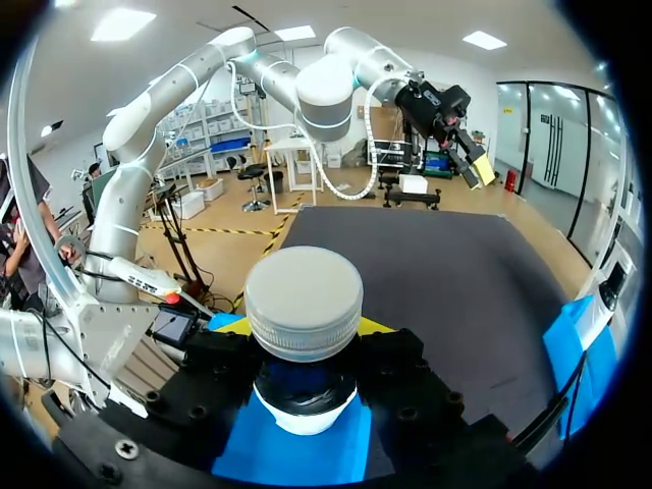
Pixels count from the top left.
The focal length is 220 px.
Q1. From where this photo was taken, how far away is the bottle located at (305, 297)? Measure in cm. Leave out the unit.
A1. 7.3

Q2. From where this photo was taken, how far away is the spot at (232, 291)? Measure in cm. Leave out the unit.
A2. 136.2

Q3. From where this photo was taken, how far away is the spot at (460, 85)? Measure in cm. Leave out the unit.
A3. 266.4

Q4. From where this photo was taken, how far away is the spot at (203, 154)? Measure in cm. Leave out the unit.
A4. 282.3

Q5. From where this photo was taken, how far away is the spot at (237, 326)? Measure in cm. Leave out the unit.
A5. 9.9

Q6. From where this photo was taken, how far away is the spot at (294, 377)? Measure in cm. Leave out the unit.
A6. 7.8

